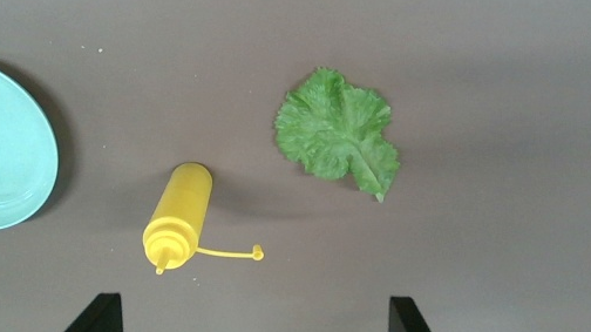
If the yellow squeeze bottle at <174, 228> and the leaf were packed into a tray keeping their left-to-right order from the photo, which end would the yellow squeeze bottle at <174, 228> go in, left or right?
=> Left.
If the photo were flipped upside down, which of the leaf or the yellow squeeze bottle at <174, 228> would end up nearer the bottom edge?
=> The leaf.
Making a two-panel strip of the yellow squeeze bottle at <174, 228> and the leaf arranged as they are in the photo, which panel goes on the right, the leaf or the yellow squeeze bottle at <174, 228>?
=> The leaf.
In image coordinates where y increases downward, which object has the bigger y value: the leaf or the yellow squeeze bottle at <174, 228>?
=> The yellow squeeze bottle.
